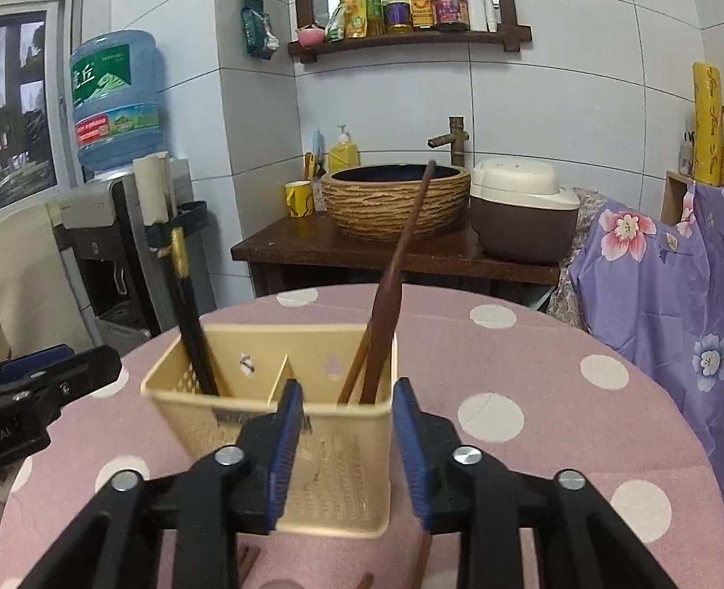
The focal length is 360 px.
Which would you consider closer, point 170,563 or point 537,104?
point 170,563

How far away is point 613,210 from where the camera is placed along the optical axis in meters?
0.611

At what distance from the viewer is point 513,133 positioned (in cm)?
94.3

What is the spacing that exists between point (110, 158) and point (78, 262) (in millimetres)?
348

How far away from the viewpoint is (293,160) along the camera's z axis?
113.1cm

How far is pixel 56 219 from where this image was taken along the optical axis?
74.2 cm

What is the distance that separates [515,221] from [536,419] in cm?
40.6

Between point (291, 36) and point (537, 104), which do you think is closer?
point (537, 104)

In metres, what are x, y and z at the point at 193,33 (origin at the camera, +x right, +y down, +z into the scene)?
(-0.442, -0.708, 0.682)

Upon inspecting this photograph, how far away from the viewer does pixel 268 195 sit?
1023mm

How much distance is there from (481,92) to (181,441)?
1.123 metres

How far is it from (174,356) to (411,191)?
0.620m

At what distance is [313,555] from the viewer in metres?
0.213

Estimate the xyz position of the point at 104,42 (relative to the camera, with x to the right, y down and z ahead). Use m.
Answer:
(-0.634, -0.636, 0.534)

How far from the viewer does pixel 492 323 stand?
483mm

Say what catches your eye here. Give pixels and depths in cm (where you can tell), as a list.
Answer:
- pink polka-dot table (548, 388): 35.5 cm
- purple-draped counter (721, 301)
- beige perforated utensil caddy (340, 463): 17.5 cm
- wooden basin stand (398, 203): 73.3 cm
- rice cooker (525, 209): 58.7 cm

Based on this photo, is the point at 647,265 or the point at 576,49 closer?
the point at 647,265

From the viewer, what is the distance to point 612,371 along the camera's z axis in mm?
360
